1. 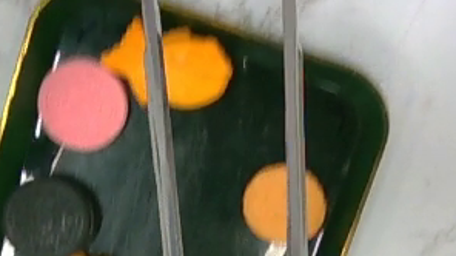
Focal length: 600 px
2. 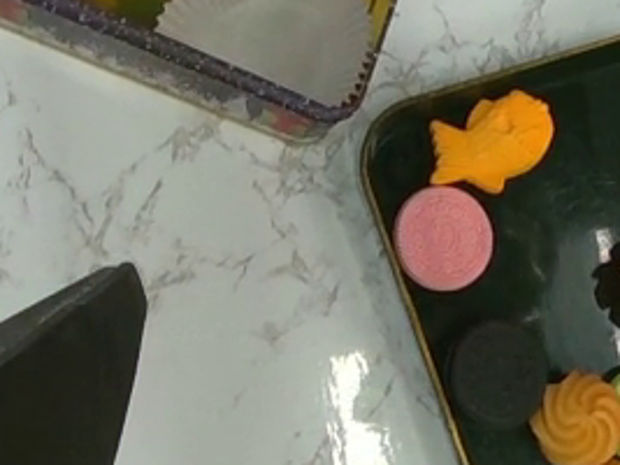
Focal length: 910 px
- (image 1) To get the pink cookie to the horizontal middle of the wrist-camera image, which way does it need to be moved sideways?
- right
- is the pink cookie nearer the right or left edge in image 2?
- right
